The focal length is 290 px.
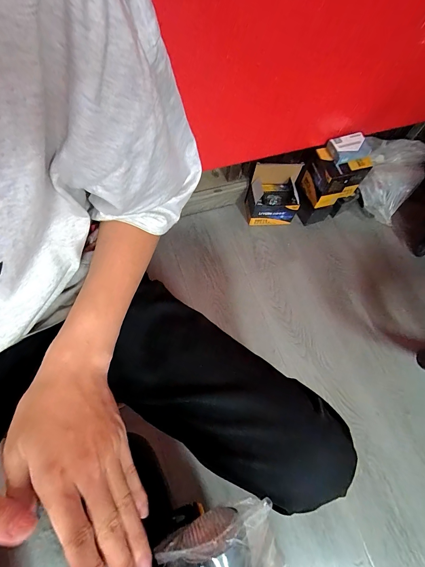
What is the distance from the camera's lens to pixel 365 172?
0.864m

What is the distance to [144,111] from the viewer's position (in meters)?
0.183

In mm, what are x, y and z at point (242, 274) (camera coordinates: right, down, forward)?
(97, -28, 944)

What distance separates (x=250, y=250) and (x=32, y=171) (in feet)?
2.715

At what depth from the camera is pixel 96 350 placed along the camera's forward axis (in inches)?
10.15

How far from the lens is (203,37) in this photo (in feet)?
1.406

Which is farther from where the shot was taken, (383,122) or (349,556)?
(383,122)

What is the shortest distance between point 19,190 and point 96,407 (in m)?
0.175

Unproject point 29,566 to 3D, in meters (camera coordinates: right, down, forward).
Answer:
(-0.121, 0.188, 0.184)

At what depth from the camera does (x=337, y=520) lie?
2.280 feet

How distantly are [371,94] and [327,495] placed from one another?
0.877 m

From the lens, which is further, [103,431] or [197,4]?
[197,4]

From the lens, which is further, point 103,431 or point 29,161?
point 103,431

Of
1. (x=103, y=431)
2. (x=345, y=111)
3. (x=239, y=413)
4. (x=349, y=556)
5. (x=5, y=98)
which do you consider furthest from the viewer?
(x=345, y=111)

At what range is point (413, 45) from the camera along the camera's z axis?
594 millimetres

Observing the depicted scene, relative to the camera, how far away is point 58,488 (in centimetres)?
19.6

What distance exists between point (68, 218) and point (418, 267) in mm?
1076

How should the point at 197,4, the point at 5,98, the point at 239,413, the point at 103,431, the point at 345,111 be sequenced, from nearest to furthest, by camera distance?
the point at 5,98 < the point at 103,431 < the point at 239,413 < the point at 197,4 < the point at 345,111

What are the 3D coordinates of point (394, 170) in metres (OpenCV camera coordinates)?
(0.586, -0.363, 0.942)

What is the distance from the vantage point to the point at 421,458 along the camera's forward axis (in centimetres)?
75.1

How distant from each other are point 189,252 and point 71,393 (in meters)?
0.751

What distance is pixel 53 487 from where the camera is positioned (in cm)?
19.6

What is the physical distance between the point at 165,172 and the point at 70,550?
284 mm
